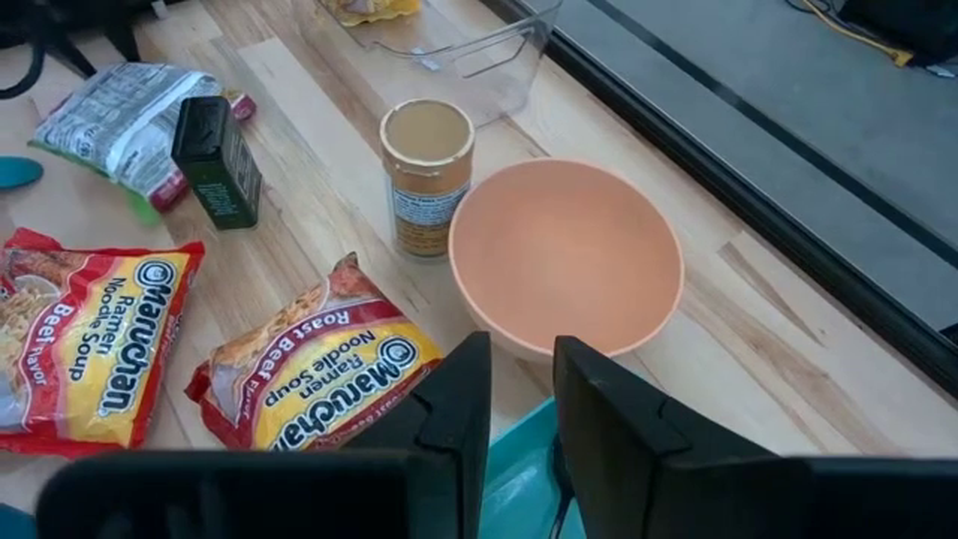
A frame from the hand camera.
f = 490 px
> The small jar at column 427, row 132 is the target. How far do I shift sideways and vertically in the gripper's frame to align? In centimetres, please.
left by 4.4 centimeters; up by 3.0 centimeters
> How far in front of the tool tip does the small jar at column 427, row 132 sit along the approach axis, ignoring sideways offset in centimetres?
22.1 centimeters
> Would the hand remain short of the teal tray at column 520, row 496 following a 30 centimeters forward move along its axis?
no
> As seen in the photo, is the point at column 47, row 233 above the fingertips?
yes
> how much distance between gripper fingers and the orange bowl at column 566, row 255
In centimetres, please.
26.9 centimeters
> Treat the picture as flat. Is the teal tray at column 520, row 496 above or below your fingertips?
below
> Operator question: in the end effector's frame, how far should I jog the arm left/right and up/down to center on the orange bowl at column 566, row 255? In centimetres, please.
right by 5.5 centimeters; down by 6.3 centimeters
